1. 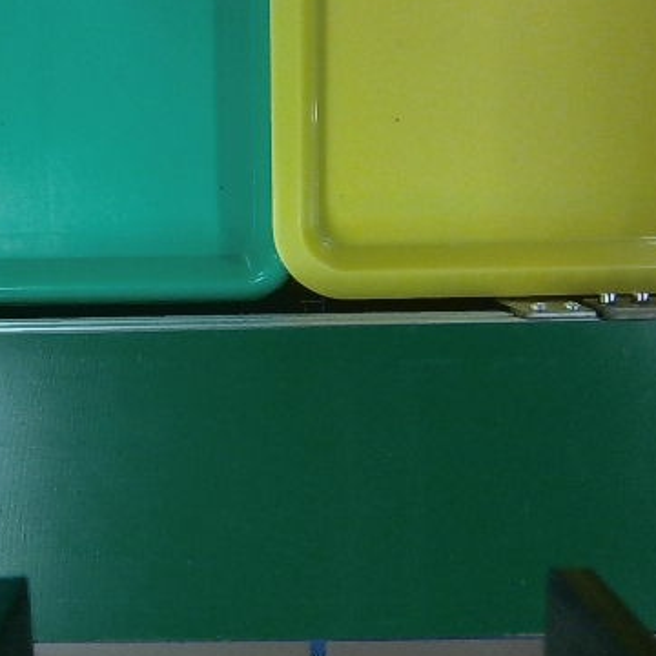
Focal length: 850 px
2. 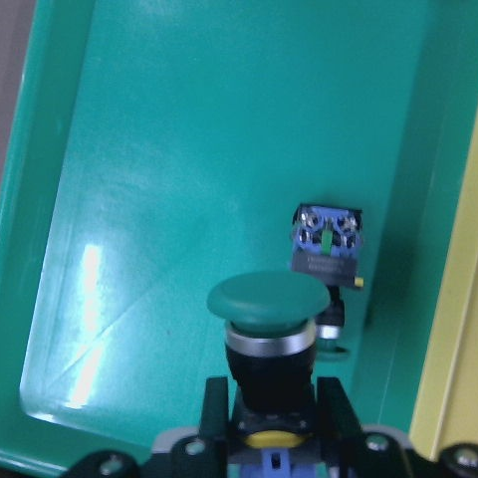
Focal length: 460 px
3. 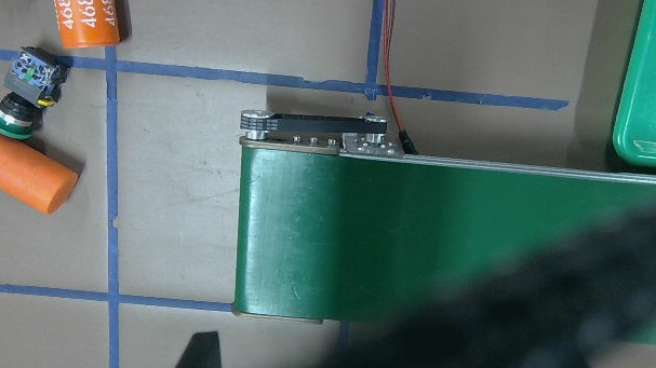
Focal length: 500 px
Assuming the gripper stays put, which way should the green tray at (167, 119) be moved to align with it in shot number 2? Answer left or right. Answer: right
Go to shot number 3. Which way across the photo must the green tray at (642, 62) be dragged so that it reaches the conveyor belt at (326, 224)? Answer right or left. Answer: left
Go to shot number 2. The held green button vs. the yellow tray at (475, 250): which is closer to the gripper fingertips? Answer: the held green button
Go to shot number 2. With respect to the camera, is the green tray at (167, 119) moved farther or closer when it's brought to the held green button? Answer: closer
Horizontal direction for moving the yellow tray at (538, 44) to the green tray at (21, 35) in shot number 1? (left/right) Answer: left
